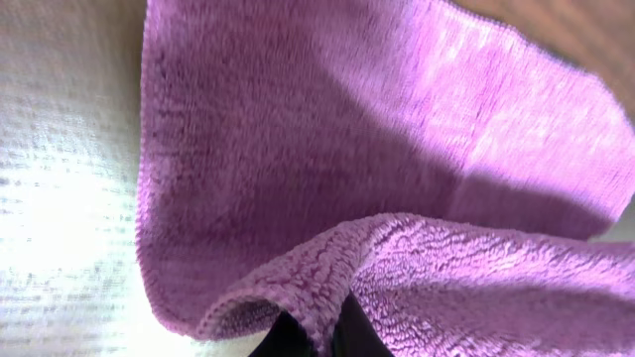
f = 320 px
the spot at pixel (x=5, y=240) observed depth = 4 inches
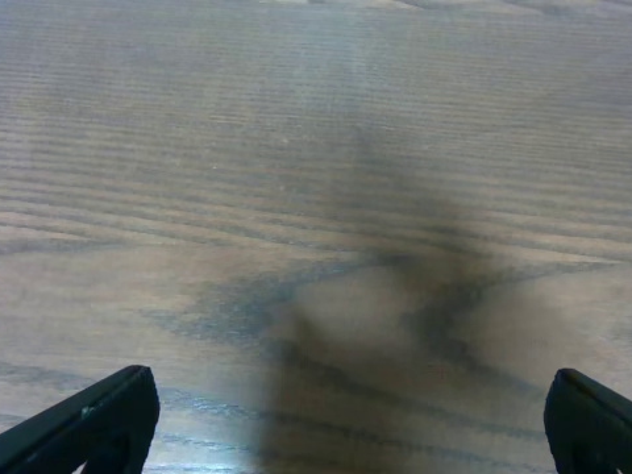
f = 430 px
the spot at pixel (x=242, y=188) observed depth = 9 inches
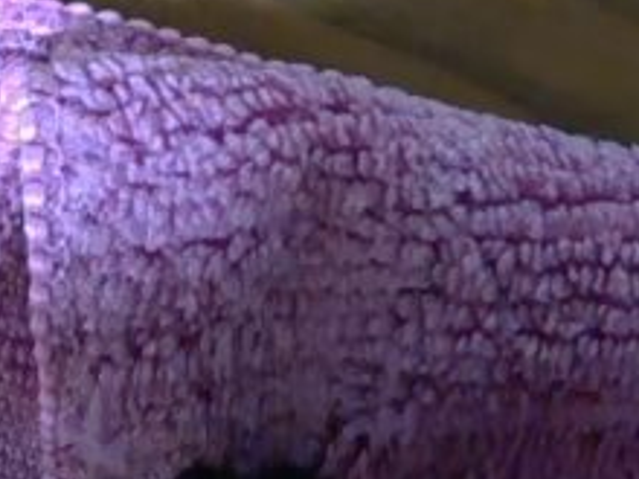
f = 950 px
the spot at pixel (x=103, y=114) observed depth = 3 inches
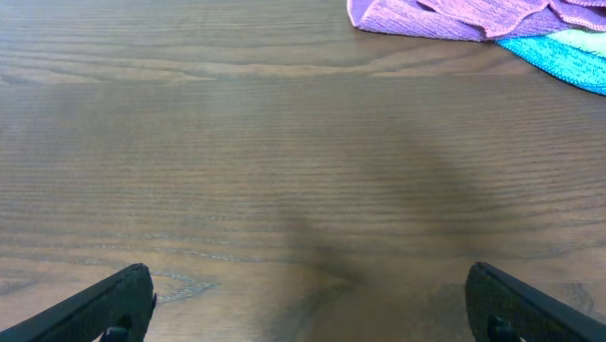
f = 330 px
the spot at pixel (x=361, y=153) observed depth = 10 inches
